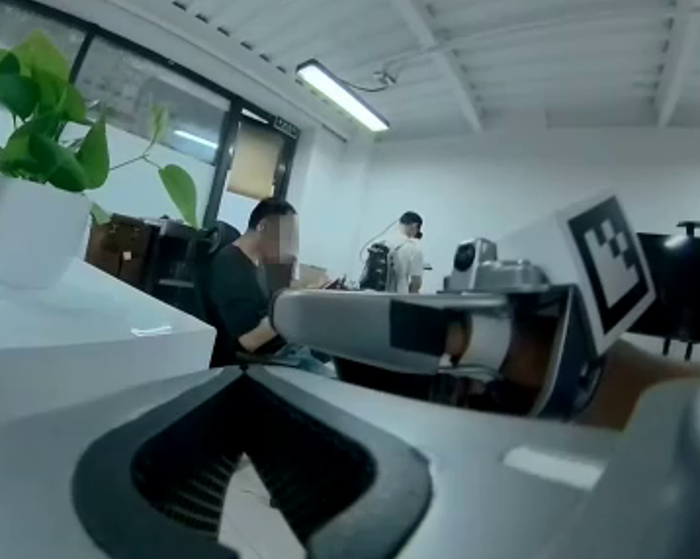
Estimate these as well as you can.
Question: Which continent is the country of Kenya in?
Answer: Kenya is in Africa.

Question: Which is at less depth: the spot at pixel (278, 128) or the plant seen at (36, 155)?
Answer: The nearer one is the plant seen at (36, 155).

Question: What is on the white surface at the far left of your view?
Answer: It is a green leafy plant in a white pot.

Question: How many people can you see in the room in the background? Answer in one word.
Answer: Two

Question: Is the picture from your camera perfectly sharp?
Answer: No, the picture looks somewhat soft and blurry.

